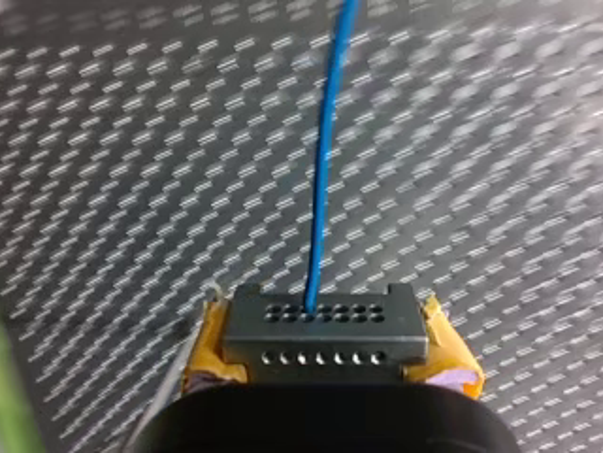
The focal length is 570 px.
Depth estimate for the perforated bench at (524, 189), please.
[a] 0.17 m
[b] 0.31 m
[b] 0.31 m
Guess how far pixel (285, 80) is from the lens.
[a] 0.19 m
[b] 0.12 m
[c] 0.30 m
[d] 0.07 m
[c] 0.30 m
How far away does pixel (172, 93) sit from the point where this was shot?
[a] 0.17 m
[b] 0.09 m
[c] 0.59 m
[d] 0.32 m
[d] 0.32 m
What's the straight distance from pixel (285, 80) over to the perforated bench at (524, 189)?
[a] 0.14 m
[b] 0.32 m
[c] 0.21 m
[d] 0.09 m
[a] 0.14 m
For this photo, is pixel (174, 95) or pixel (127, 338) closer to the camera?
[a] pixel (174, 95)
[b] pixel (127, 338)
[a] pixel (174, 95)
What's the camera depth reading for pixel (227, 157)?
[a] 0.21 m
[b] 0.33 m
[b] 0.33 m
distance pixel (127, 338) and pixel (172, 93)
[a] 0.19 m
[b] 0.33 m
[a] 0.19 m
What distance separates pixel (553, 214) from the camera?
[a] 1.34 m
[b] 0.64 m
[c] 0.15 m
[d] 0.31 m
[d] 0.31 m
